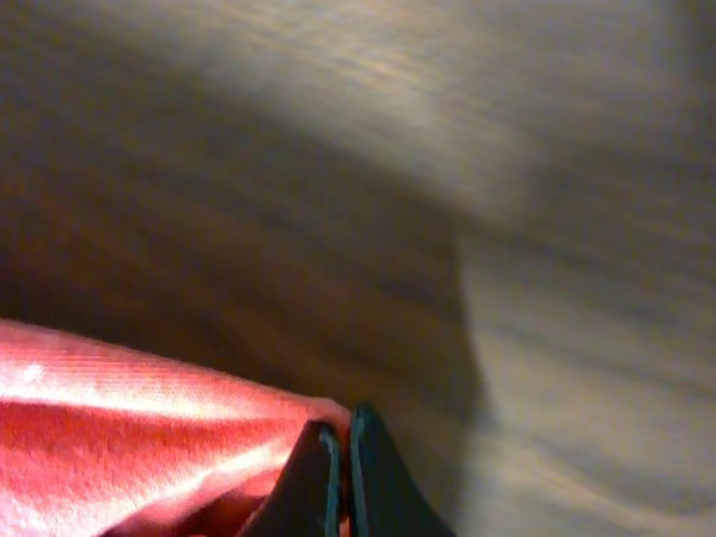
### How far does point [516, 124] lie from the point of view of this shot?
The camera is 0.145 m from point [516, 124].

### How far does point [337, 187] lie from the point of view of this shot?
The camera is 0.152 m from point [337, 187].

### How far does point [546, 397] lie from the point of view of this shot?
The camera is 0.152 m from point [546, 397].

